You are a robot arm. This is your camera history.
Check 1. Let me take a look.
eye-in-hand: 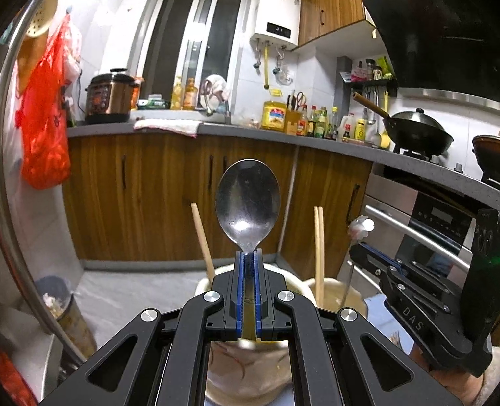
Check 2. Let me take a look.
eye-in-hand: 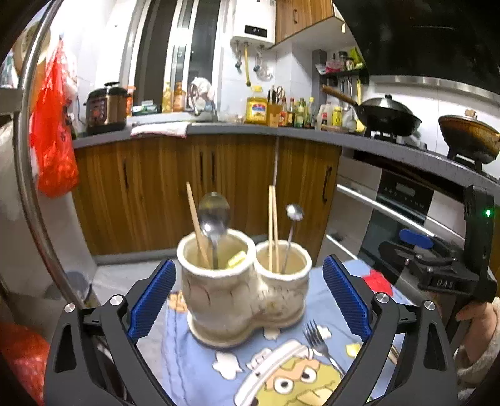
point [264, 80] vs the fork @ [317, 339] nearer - The fork @ [317, 339]
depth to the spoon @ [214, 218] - 21.8 cm
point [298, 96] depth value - 130.8 cm
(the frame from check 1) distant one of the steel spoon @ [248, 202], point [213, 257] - Point [213, 257]
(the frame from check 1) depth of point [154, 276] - 98.6 cm
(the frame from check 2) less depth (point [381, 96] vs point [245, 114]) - Point [381, 96]
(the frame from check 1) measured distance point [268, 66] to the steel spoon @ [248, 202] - 159.0 cm
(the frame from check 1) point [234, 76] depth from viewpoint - 137.5 cm
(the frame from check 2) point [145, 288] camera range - 7.9 cm
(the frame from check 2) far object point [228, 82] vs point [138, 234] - Point [228, 82]
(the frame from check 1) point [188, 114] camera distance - 128.7 cm
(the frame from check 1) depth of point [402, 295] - 9.6 cm
